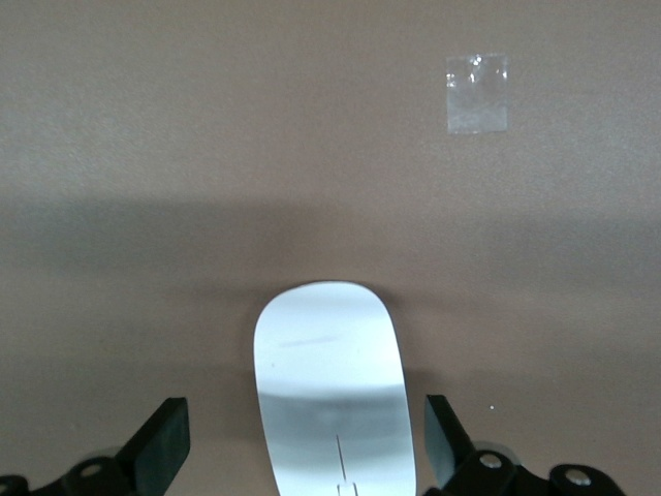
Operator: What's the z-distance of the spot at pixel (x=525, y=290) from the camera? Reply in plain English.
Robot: It's roughly 166 mm from the lens.
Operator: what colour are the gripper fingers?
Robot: black
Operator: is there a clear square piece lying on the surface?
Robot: yes, upper right
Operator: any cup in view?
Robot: No, there's no cup in the photo.
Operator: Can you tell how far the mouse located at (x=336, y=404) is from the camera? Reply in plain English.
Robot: Looks like 164 mm.
